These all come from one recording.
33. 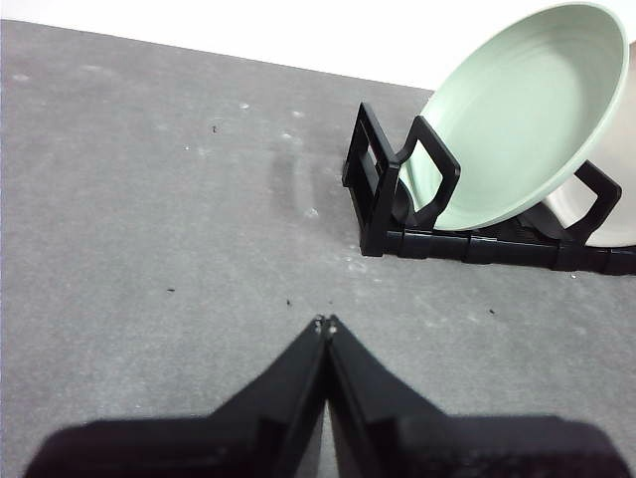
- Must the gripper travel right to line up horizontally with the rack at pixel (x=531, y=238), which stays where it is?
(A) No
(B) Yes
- B
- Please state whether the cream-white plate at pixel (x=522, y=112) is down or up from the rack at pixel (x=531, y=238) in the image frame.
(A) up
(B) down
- A
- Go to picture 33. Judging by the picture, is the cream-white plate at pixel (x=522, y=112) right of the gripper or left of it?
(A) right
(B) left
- A
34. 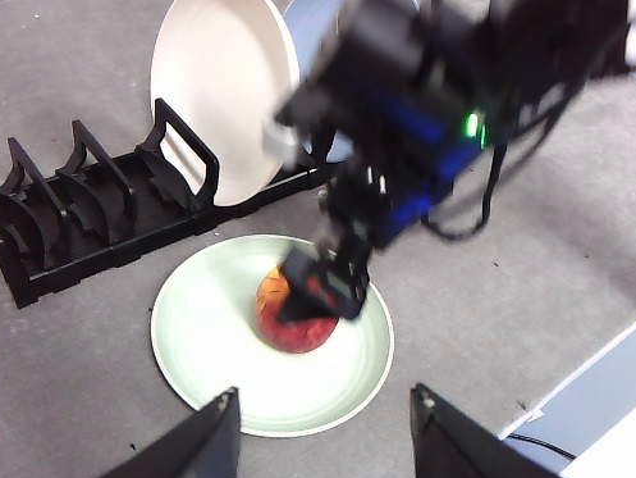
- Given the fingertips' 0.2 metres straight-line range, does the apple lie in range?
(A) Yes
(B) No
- B
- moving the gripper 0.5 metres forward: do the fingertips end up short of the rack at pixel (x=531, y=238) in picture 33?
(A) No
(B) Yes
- A
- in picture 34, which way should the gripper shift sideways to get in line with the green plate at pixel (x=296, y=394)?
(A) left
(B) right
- A
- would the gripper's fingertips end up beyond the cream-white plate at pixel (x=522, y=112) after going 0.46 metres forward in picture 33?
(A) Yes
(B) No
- A
